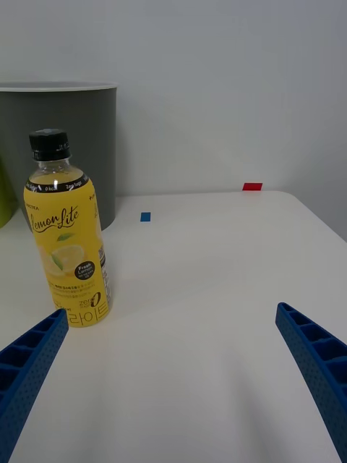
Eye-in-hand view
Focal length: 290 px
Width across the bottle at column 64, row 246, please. 6.1 cm
